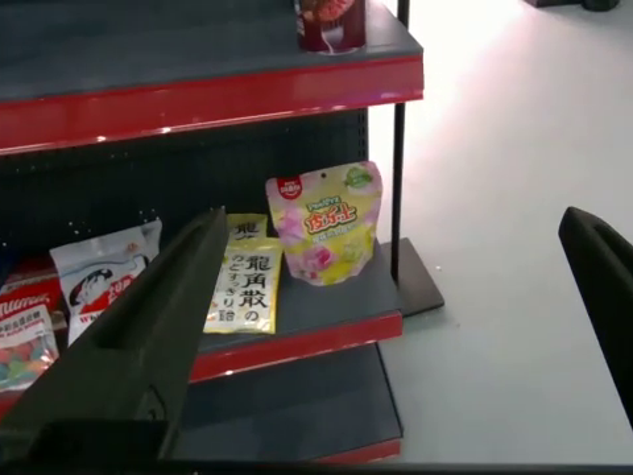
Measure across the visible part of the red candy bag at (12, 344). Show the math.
Physical size: about 15.7 cm
Edges: (11, 390), (15, 290)
Size in pixels = sqrt((15 - 11)^2 + (390 - 290)^2) = 100 px
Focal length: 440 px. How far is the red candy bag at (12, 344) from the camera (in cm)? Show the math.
Depth = focal length * physical size / size in pixels = 440 * 15.7 / 100 = 69.1 cm
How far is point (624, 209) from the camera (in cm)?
171.2
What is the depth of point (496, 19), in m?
2.864
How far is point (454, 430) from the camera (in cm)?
108.1
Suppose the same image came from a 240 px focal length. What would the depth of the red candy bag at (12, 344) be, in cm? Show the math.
Depth = focal length * physical size / size in pixels = 240 * 15.7 / 100 = 37.7 cm
